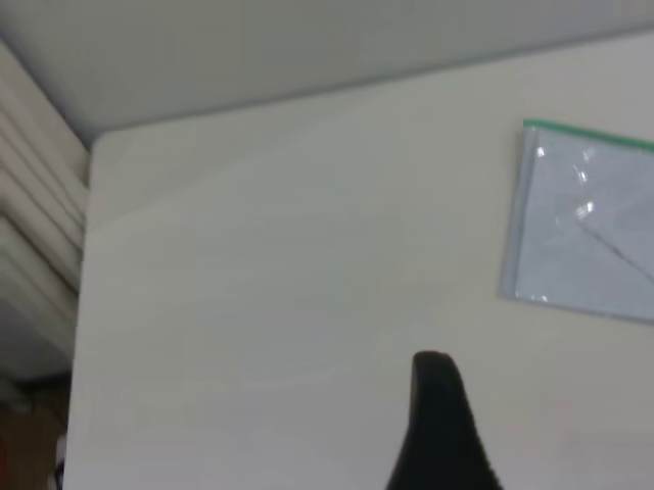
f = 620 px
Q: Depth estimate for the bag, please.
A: 69.3 cm.
